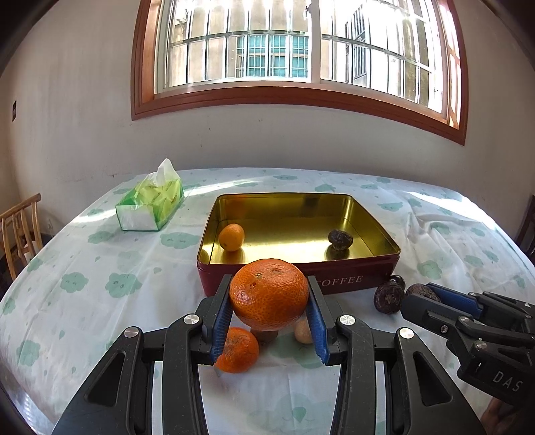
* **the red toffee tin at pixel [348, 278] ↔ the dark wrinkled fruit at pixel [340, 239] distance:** 7.7 cm
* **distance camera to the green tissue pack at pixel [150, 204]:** 30.5 cm
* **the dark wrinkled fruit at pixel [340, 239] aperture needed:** 3.7 cm
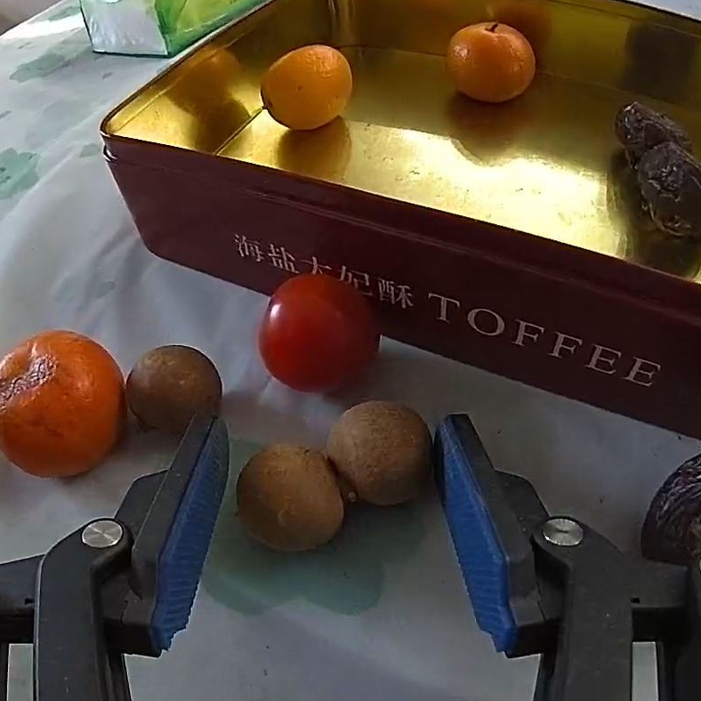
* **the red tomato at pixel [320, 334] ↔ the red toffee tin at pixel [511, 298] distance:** 4.6 cm
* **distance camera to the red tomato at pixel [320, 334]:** 13.3 cm
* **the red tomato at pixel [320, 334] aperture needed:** 3.0 cm
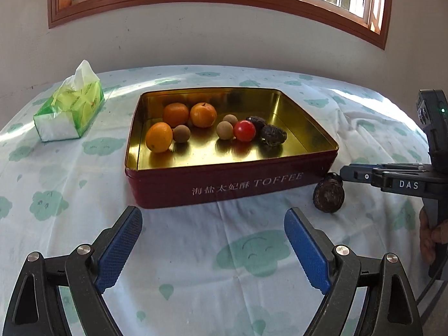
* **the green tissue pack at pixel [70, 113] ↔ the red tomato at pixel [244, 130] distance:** 26.5 cm
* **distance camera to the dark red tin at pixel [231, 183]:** 18.5 cm
